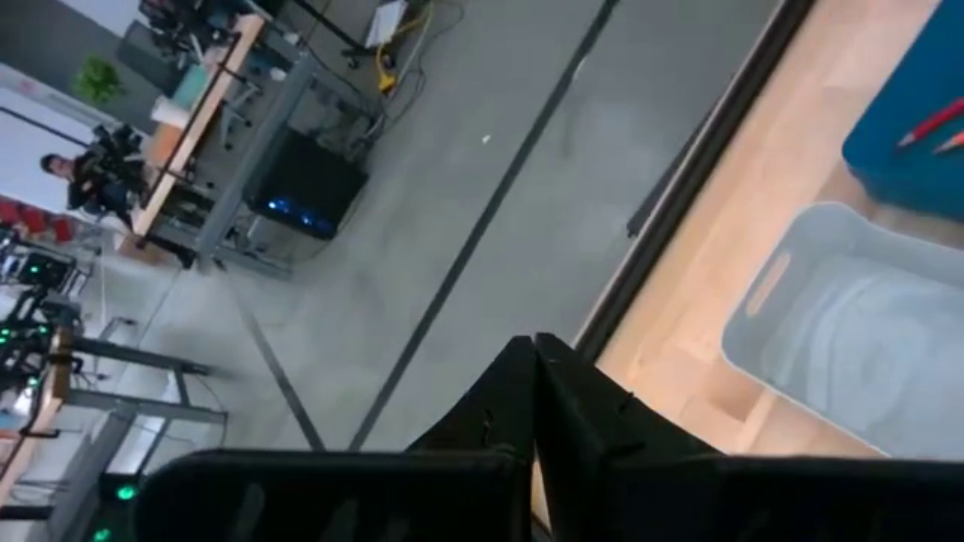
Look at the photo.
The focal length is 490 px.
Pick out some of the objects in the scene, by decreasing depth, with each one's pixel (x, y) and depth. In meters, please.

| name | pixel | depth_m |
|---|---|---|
| black computer tower | [36, 268] | 4.273 |
| black computer tower | [303, 185] | 2.612 |
| wooden desk | [163, 146] | 2.470 |
| green plant | [98, 82] | 2.181 |
| wooden desk | [784, 158] | 0.455 |
| blue plastic bin | [930, 76] | 0.379 |
| clear plastic bin | [859, 324] | 0.369 |

